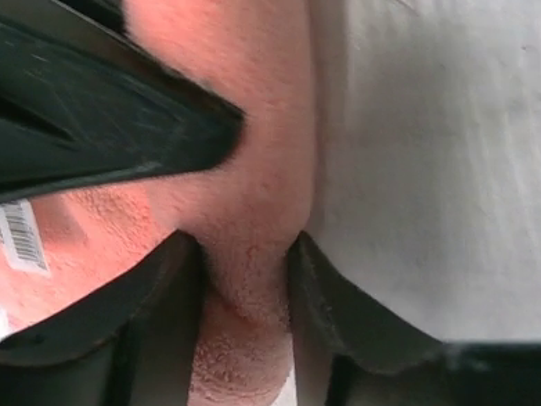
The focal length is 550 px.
Seen from the camera, the towel seen at (224, 20) lies at a depth of 10.8 cm.
From the lens, point (349, 2) is about 12.8 cm away.
Weighing point (415, 276) against point (260, 173) for camera distance, the nearer is point (260, 173).
